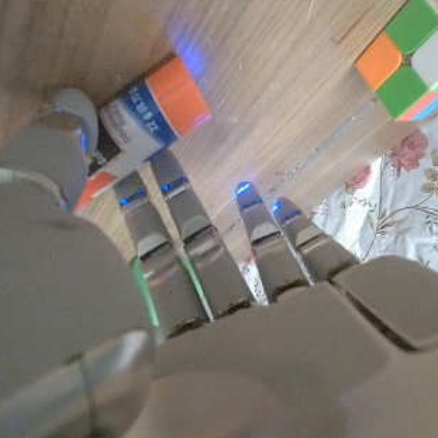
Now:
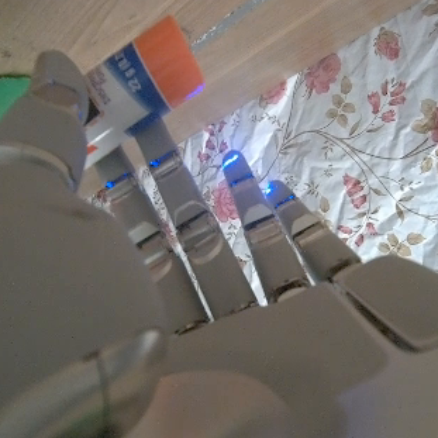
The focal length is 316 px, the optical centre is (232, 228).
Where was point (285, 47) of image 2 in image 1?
[366, 146]
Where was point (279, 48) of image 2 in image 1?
[361, 149]
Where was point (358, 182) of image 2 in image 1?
out of view
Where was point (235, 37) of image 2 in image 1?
[321, 159]
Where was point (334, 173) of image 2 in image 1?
out of view
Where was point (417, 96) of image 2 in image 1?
out of view
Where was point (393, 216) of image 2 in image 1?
out of view
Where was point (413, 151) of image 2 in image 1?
out of view
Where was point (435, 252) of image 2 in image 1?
out of view
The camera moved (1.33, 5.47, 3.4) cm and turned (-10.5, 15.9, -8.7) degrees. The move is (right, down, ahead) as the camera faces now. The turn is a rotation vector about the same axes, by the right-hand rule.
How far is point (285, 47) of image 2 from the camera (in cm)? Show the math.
In image 1: (366, 146)
Lens distortion: small, but non-square pixels can throw off triangulation
Depth by eye ≈ 41.6 cm
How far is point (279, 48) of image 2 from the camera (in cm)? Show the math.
In image 1: (361, 149)
Lens distortion: small, but non-square pixels can throw off triangulation
Depth by eye ≈ 41.4 cm
